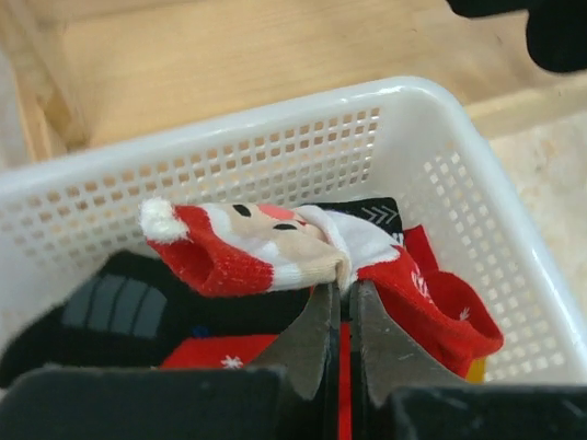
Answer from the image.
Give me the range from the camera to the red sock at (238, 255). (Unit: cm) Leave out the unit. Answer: 12.9
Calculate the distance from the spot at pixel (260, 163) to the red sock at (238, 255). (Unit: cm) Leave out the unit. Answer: 20.8
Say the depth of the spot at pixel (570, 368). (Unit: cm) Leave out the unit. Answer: 26.1
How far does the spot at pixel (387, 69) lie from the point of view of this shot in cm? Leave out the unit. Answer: 44.9
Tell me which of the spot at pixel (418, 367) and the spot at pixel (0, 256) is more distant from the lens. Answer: spot at pixel (0, 256)
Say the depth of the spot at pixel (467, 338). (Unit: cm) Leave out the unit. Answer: 15.2
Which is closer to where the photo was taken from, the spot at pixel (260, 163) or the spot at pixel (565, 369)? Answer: spot at pixel (565, 369)
